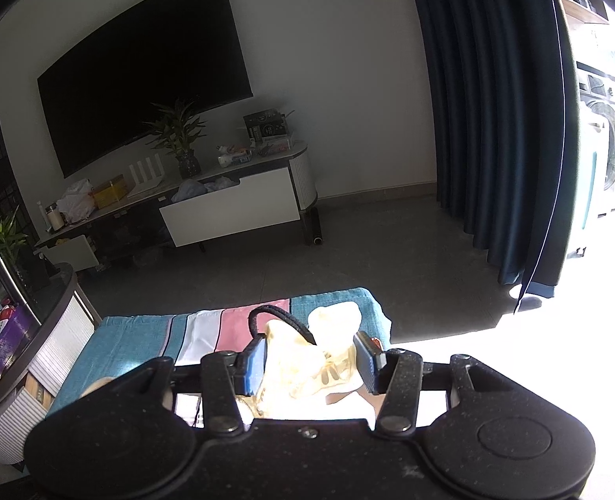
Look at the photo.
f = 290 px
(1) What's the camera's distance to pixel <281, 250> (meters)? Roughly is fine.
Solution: 1.38 m from the camera.
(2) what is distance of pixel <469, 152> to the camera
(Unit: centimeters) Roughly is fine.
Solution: The depth is 98 cm.
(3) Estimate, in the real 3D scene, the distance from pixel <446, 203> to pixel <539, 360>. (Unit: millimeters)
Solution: Just about 922 mm.
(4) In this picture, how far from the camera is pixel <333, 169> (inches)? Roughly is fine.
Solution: Close to 60 in.
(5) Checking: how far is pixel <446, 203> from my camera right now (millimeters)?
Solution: Around 1335 mm.
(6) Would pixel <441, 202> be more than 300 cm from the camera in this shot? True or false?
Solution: false
